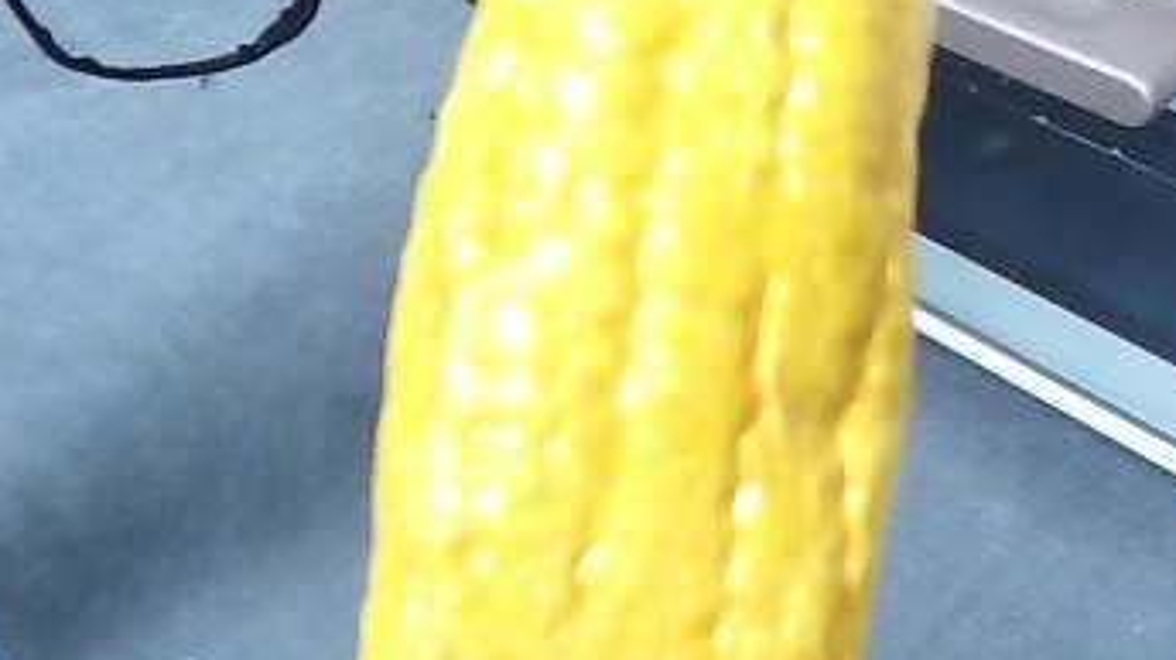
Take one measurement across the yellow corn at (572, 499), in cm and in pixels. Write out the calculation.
Real span: about 3.5 cm
Edge pixels: (378, 481), (881, 530)
Span in pixels = sqrt((881 - 378)^2 + (530 - 481)^2) = 505 px
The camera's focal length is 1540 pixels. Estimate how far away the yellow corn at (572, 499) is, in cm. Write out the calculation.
Depth = focal length * real span / span in pixels = 1540 * 3.5 / 505 = 10.7 cm
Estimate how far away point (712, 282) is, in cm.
10.3
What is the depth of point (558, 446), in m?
0.10
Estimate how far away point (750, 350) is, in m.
0.10
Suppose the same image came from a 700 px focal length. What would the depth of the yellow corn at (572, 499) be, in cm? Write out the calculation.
Depth = focal length * real span / span in pixels = 700 * 3.5 / 505 = 4.9 cm
